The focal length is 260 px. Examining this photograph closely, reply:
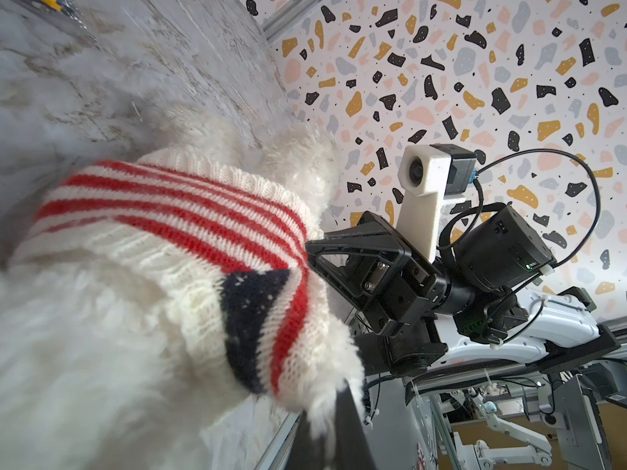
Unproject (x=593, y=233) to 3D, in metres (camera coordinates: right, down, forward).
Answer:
(0.683, -0.004, 0.604)

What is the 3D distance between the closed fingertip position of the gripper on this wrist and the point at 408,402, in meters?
0.741

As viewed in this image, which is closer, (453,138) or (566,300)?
(566,300)

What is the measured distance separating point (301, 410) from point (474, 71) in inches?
32.88

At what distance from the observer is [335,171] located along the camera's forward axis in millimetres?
239

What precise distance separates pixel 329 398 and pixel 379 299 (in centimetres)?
16.1

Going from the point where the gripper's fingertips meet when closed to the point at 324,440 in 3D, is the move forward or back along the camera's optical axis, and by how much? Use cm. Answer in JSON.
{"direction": "back", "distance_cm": 2.7}

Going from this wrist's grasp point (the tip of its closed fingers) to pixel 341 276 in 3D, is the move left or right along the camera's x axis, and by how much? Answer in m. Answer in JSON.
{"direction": "right", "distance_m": 0.020}

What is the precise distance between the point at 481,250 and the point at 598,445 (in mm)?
657

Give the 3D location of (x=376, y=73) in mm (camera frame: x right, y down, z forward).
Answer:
(172, -405, 721)

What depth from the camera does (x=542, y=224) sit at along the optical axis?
636 mm

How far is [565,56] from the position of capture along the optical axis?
0.609m

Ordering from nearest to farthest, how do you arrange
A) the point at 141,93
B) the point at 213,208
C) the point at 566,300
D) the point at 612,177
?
the point at 213,208
the point at 141,93
the point at 566,300
the point at 612,177

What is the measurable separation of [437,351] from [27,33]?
495 millimetres

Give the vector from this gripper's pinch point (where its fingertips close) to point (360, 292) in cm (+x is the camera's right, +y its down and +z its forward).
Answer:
(3.6, -0.9, 13.0)

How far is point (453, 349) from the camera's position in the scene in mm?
375

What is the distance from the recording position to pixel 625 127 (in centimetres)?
58.4

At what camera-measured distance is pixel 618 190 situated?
0.590 meters

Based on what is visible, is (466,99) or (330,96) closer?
(466,99)

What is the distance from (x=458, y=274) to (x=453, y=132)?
0.563m

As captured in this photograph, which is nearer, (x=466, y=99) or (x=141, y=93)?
(x=141, y=93)

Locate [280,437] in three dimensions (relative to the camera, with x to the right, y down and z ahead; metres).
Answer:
(-0.031, 0.186, 0.253)

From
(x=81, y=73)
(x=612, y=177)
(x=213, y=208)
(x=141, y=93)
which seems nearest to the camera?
(x=213, y=208)

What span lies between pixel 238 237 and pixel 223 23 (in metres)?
0.541

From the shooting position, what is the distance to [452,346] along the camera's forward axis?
37.4 cm

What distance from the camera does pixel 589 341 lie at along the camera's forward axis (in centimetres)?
35.6

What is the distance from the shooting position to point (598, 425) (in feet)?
1.679
